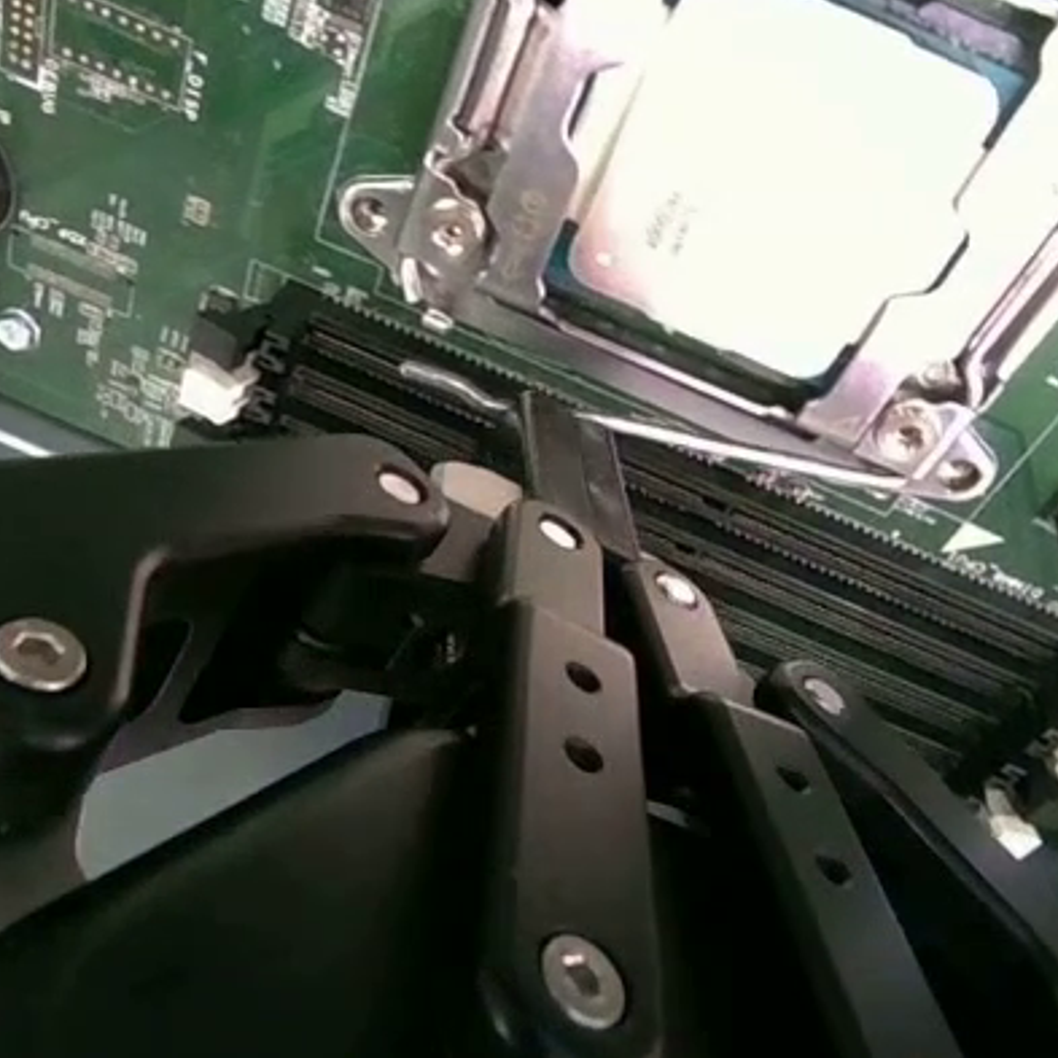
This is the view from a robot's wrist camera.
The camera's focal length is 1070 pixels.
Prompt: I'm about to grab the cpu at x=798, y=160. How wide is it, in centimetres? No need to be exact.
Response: 4 centimetres

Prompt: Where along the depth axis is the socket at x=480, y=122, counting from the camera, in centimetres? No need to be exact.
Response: 14 centimetres

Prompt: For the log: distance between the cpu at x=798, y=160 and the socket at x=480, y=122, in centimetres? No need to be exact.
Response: 4 centimetres

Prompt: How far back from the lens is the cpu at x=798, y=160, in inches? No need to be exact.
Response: 5 inches

